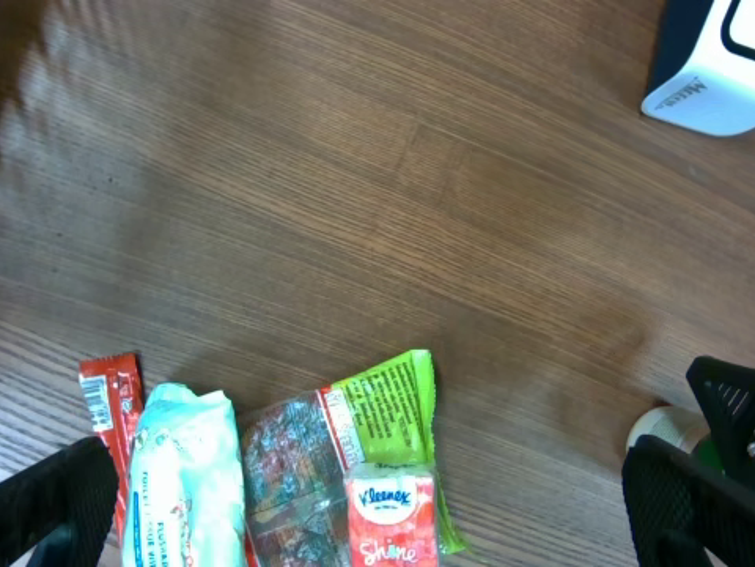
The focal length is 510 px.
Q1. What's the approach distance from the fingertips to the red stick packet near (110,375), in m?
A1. 0.183 m in the pointing direction.

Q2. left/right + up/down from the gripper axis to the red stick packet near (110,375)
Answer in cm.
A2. Move 16.0 cm to the left and 11.5 cm down.

